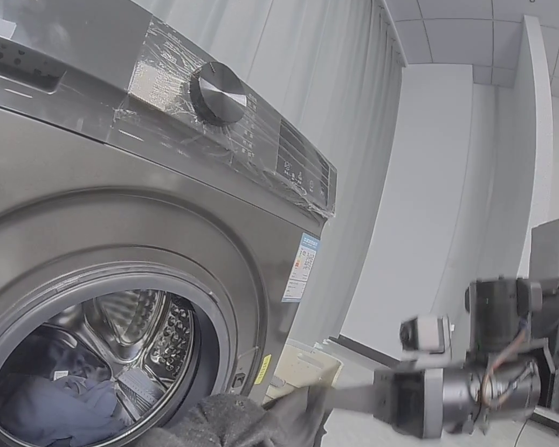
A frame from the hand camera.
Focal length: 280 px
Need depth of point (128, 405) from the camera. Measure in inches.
About 17.6 inches
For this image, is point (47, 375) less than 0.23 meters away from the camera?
No
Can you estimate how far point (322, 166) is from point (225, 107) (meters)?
About 0.230 meters
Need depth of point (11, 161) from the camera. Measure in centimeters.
About 12.5 centimeters
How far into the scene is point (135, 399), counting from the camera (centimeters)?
About 43.7 centimeters
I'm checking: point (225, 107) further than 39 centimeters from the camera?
No
